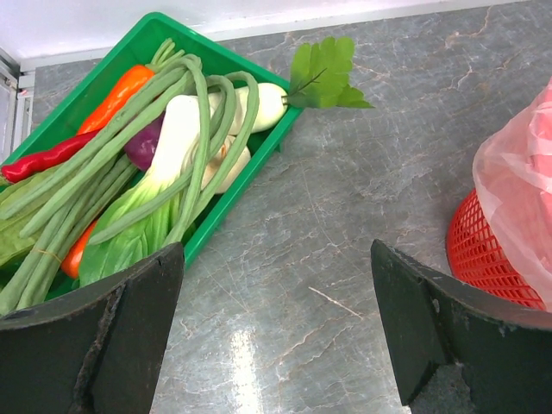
If the vegetable tray at pixel column 139, row 45 were nudged away from the picture's centre line, which way would it travel, left or right?
left
Suppose another picture is butted against this photo's left edge. Is the vegetable tray at pixel column 139, row 45 nearer that shared border than the opposite edge?
yes
